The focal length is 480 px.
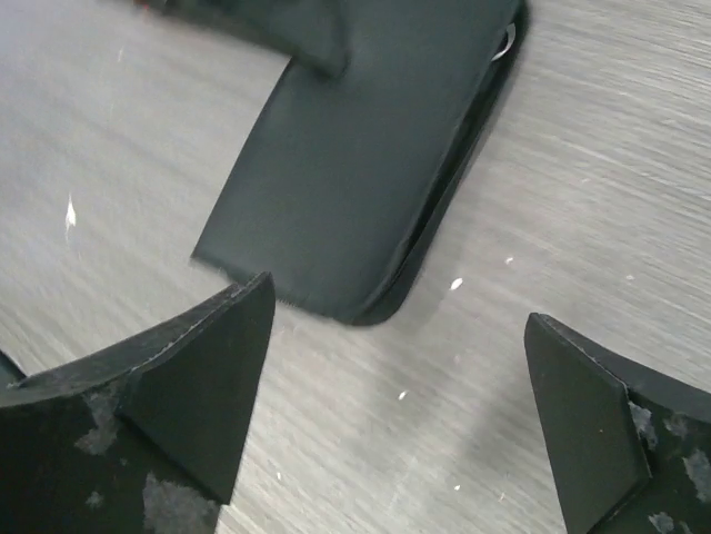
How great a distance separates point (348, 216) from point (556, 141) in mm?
115

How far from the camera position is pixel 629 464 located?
3.04 inches

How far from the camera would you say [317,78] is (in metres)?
0.25

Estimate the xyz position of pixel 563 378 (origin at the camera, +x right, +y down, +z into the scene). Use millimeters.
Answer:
(50, 27, 110)

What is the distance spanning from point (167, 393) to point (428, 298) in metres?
0.17

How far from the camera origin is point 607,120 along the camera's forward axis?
0.765 ft

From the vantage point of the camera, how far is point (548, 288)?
22.5cm

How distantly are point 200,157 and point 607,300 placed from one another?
10.32 inches

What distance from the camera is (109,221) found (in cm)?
34.4

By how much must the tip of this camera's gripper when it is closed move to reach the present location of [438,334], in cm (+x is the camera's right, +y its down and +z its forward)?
(3.0, 1.7, 9.1)

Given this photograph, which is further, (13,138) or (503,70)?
(13,138)

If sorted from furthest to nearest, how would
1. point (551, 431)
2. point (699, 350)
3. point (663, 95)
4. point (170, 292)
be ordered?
1. point (170, 292)
2. point (663, 95)
3. point (699, 350)
4. point (551, 431)

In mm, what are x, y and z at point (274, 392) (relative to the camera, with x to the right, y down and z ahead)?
(-43, 68, 267)

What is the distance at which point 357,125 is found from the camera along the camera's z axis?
243 millimetres

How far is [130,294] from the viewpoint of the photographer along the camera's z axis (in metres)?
0.32

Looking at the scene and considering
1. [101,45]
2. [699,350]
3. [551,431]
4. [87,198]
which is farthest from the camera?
[101,45]

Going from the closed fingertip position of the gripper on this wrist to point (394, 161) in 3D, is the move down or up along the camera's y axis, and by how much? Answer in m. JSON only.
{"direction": "up", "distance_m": 0.069}

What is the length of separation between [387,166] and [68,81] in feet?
1.00

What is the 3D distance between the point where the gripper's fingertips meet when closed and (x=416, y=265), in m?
0.10

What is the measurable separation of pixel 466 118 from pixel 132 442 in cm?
20.6

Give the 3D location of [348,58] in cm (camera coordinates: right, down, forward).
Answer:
(-0.3, -10.7, 24.8)

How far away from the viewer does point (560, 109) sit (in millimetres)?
244

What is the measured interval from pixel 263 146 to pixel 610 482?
21.5 centimetres

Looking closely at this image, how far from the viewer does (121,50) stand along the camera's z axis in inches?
15.13

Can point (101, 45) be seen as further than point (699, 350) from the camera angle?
Yes

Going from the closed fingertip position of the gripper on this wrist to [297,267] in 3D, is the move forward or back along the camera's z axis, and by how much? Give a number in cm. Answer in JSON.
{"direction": "forward", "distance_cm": 8.3}

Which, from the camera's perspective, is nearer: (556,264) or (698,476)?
(698,476)
